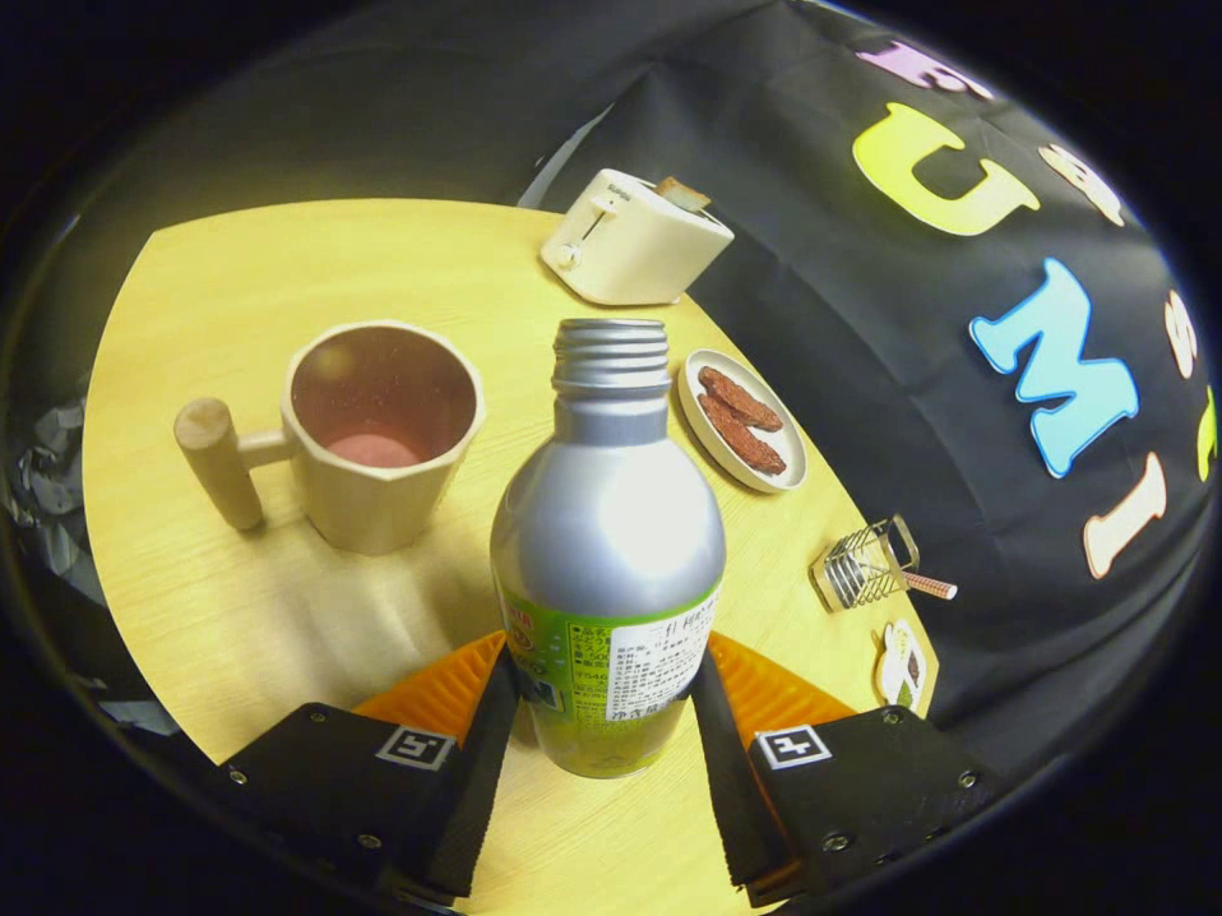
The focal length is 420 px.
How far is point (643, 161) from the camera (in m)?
0.640
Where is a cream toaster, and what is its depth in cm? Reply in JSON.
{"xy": [628, 240], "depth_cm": 36.0}
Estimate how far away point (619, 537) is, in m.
0.085
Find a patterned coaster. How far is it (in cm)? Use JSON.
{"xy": [902, 664], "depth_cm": 37.3}
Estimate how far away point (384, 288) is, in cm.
33.7
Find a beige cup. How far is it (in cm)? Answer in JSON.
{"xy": [379, 438], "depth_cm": 22.3}
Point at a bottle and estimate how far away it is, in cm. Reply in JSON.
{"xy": [609, 546], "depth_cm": 8.4}
